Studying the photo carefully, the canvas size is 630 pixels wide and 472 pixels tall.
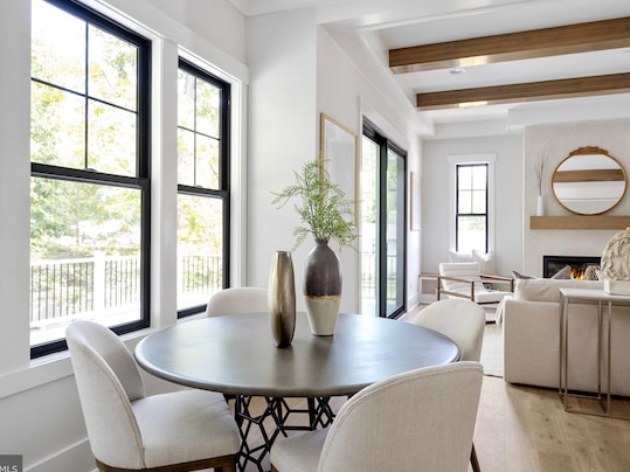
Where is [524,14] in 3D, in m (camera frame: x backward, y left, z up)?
(-3.77, -1.71, 1.81)

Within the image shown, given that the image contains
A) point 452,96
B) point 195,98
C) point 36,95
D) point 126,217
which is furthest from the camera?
point 452,96

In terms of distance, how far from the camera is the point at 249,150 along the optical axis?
3.45 m

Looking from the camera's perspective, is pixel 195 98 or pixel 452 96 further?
pixel 452 96

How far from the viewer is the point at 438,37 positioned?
14.0 feet

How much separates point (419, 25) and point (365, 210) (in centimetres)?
188

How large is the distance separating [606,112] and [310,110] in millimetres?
5021

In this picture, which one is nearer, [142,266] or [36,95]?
[36,95]

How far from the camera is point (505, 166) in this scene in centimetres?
742

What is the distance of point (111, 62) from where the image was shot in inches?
95.9

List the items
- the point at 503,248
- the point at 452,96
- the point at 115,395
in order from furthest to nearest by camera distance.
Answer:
the point at 503,248 > the point at 452,96 > the point at 115,395

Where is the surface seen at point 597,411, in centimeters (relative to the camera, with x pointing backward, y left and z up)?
(-305, -185, -115)

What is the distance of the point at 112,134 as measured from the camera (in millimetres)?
2444

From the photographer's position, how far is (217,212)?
3.31 metres

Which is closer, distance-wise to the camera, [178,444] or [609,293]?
[178,444]

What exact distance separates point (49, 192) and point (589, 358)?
3548 mm

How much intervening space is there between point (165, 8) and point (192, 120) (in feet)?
2.24

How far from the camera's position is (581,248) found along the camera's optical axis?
647 centimetres

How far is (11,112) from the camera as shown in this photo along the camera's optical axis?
1.81m

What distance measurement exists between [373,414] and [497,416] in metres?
2.26

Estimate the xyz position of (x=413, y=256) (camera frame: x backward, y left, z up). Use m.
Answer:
(-7.08, -1.49, -0.31)

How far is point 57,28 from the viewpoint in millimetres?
2130

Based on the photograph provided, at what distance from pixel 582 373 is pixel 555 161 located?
4110 mm
